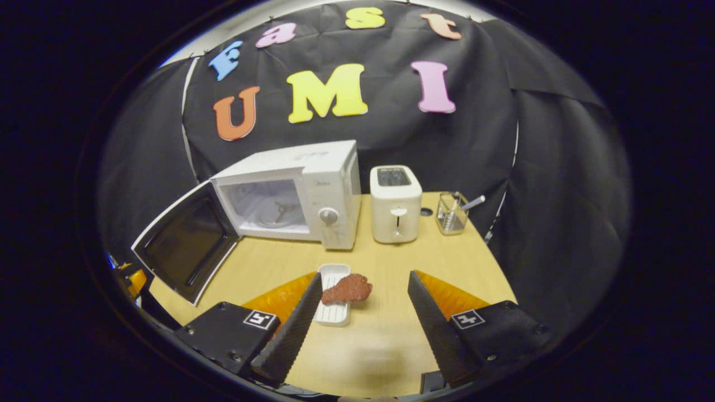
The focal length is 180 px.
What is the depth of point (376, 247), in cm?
47.9
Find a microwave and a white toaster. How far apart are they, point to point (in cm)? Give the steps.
Microwave: at (289, 175), depth ≈ 37.4 cm
White toaster: at (395, 188), depth ≈ 44.4 cm
Difference across the image ≈ 25.1 cm
Depth difference = 44.4 - 37.4 = 7.0 cm
Straight-line distance = √(difference across the image² + depth difference²) = √(25.1² + 7.0²) = 26.1 cm
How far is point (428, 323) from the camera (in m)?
0.080
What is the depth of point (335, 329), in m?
0.264
